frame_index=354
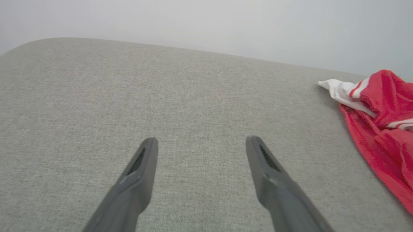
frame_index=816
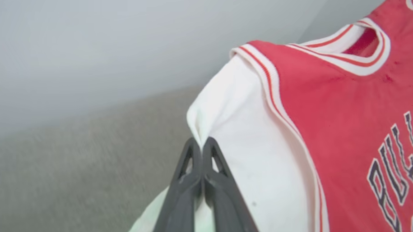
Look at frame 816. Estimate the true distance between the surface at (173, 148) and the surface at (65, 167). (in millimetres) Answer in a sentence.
In the real scene, the surface at (173, 148) and the surface at (65, 167) are separated by 96 mm, point to point.
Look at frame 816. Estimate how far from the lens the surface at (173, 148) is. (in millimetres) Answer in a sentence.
The distance from the camera to the surface at (173, 148) is 224 mm.
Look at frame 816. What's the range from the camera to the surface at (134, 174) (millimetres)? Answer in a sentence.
The z-distance from the camera to the surface at (134, 174) is 199 mm.
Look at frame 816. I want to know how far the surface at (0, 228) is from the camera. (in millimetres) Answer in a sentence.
The depth of the surface at (0, 228) is 153 mm.
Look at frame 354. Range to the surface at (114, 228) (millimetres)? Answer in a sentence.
The estimated depth of the surface at (114, 228) from the camera is 63 mm.
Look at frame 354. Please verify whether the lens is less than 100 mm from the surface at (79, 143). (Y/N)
N
